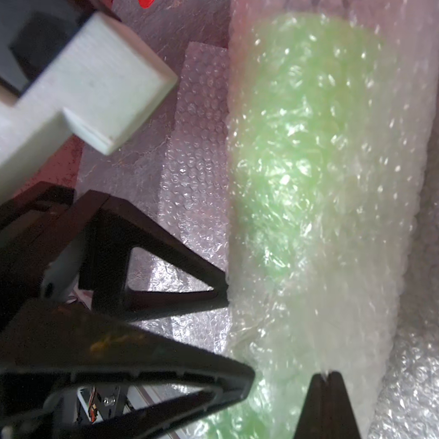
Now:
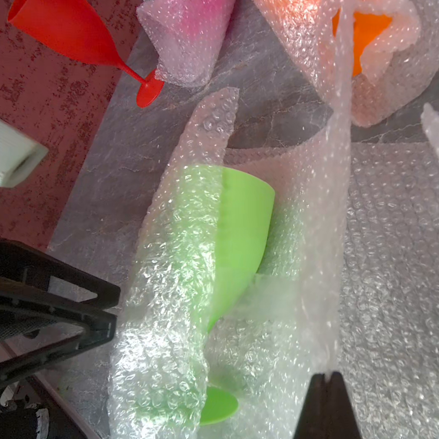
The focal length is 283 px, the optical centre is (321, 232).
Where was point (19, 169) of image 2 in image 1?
moved
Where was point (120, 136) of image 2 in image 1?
hidden
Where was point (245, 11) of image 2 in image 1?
out of view
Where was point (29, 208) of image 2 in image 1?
hidden
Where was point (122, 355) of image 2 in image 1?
moved
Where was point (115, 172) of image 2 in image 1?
hidden
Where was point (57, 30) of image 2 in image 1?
out of view
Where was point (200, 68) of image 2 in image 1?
out of view
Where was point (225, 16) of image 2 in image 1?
out of view
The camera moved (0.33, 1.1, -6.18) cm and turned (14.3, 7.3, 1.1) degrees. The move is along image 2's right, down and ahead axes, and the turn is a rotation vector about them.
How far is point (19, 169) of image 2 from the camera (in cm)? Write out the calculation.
Match in image 1: it moved, so can't triangulate
Depth by eye: about 17.2 cm
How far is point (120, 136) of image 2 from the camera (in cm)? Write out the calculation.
Match in image 1: hidden, so can't triangulate
Depth by eye: about 49.8 cm
